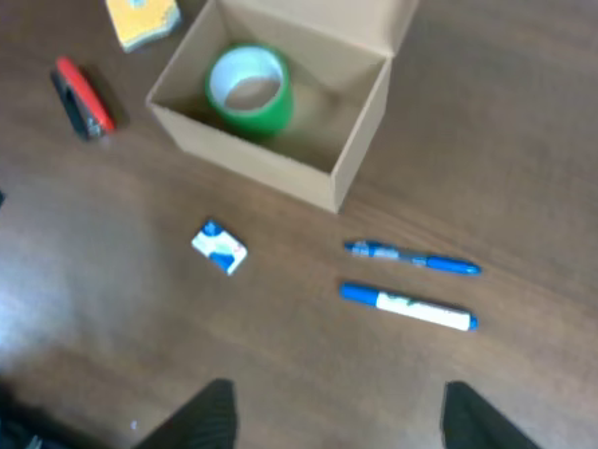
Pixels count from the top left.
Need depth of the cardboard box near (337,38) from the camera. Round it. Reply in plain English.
It's 0.41 meters away.

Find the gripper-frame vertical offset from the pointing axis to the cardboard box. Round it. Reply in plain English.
Moving 0.07 meters up aligns it.

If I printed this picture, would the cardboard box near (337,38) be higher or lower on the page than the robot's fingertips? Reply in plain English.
The cardboard box near (337,38) is higher in the picture.

